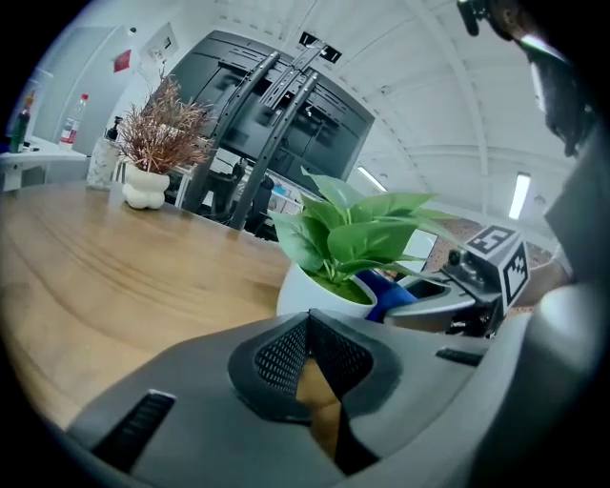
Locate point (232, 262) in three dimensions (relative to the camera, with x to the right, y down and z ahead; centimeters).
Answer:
(-13.0, 3.4, 23.6)

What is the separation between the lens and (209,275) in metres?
0.172

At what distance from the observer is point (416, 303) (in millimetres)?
121

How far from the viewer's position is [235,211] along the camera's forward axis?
53.3 centimetres

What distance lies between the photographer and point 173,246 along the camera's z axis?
0.594 feet

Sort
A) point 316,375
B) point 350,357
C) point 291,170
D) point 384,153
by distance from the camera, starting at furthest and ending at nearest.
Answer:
1. point 384,153
2. point 291,170
3. point 316,375
4. point 350,357

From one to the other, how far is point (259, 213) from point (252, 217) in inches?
4.60

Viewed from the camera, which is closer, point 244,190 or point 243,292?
point 243,292

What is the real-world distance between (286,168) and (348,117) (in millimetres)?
500

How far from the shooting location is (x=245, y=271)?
23.3 centimetres

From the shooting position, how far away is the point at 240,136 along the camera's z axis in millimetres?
505

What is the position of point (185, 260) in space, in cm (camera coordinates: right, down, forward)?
(-17.3, 2.5, 17.0)

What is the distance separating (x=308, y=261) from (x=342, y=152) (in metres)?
0.812

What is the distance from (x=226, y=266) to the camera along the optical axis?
0.216 metres

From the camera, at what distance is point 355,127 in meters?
0.688

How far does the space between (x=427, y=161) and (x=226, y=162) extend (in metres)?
3.331

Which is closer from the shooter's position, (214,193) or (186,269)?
(186,269)

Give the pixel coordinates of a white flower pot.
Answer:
(303,292)
